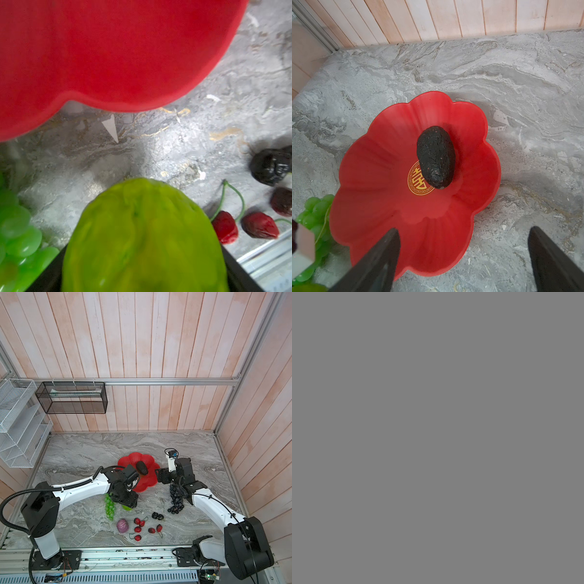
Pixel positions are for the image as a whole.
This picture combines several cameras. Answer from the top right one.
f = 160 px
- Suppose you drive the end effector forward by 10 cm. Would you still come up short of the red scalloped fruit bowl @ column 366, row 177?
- Yes.
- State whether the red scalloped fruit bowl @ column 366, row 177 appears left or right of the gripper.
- That's left.
